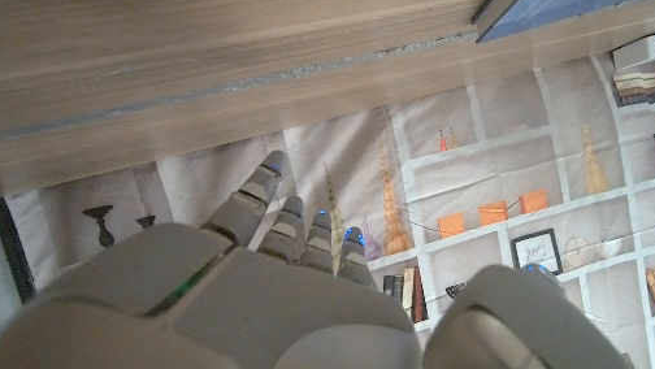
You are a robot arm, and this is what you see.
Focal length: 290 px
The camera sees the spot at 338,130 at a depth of 56.9 centimeters.
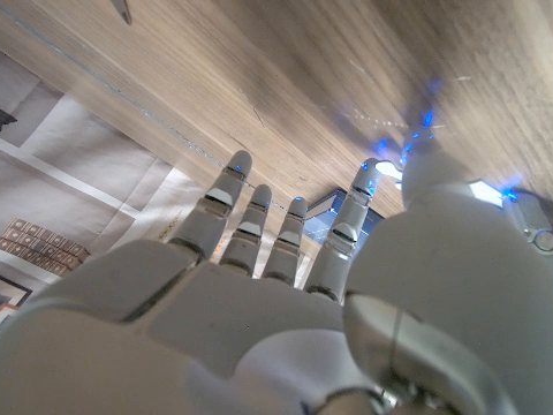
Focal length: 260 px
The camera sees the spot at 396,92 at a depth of 12.0 centimeters.
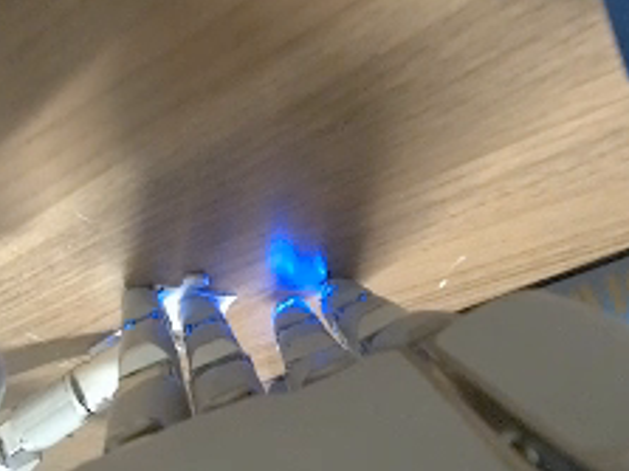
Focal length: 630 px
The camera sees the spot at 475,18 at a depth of 9.9 centimeters.
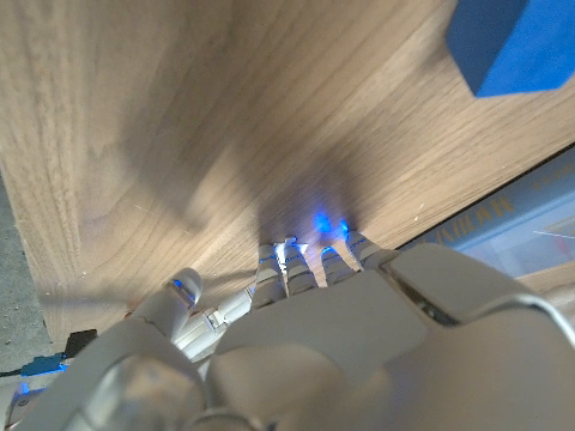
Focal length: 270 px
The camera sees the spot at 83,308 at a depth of 25.3 centimeters.
